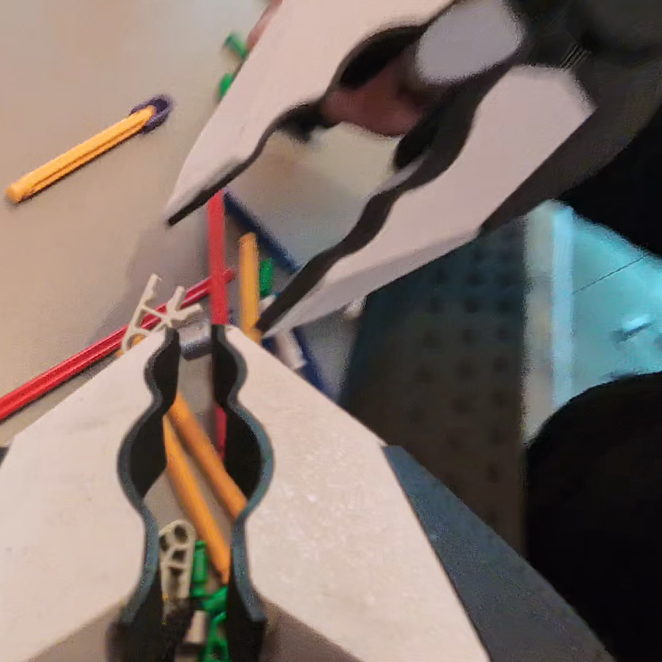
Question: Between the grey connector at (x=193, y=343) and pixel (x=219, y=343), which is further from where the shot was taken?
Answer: That's the grey connector at (x=193, y=343).

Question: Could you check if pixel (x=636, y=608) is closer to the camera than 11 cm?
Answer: no

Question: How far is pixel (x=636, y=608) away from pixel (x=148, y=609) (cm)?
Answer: Looks like 21.2 cm.

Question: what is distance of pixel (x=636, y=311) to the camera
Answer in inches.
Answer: That's 139.2 in.

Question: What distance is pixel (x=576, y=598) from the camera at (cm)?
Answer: Approximately 24.4 cm.

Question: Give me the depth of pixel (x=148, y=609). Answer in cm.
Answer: 6.6 cm, roughly.

